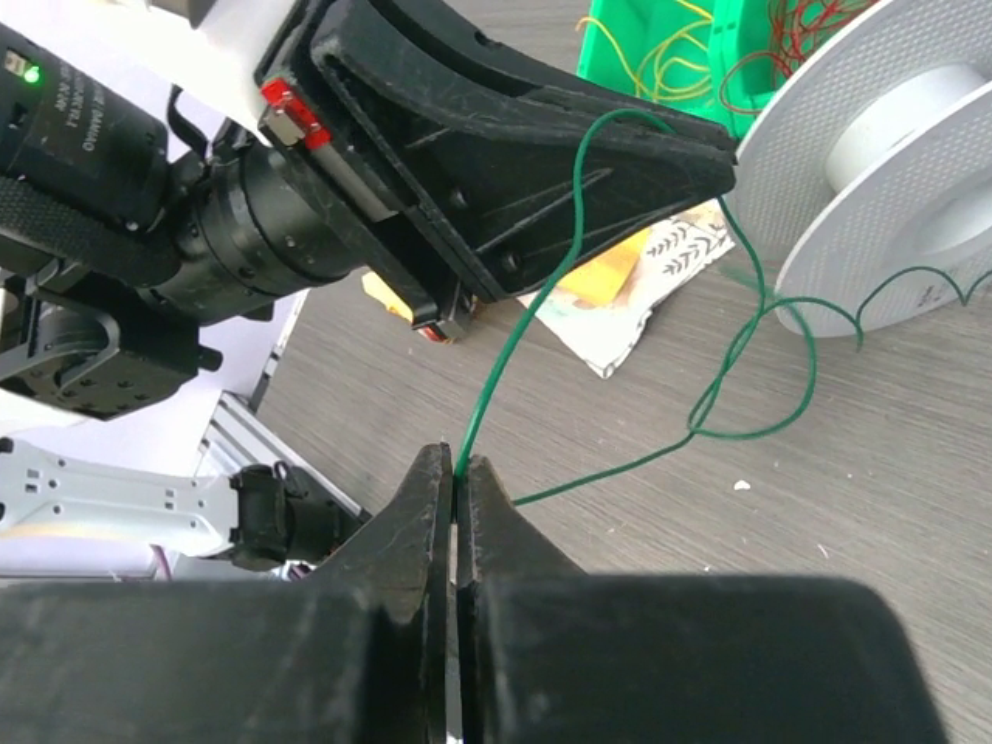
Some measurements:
Query: Along the approach axis only, how far from the fingertips to the spool near (974, 189)?
Options: 0.310 m | 0.190 m
Result: 0.190 m
Query: How far should you strafe to line up with the spool near (974, 189)?
Options: left: 0.244 m | right: 0.244 m
Result: right: 0.244 m
